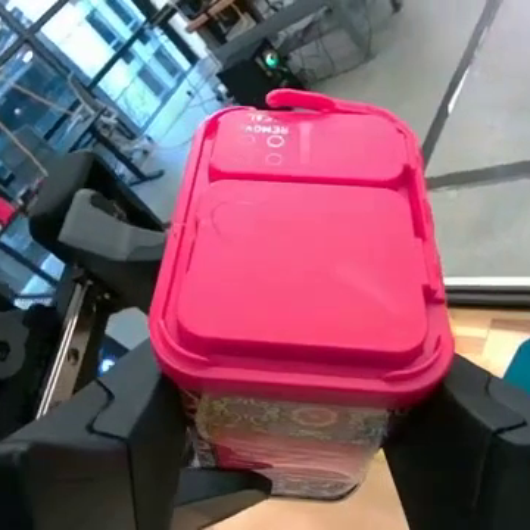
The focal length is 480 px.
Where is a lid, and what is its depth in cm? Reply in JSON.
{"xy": [298, 252], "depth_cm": 8.0}
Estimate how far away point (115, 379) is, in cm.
7.6
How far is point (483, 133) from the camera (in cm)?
202.3
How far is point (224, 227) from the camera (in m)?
0.083
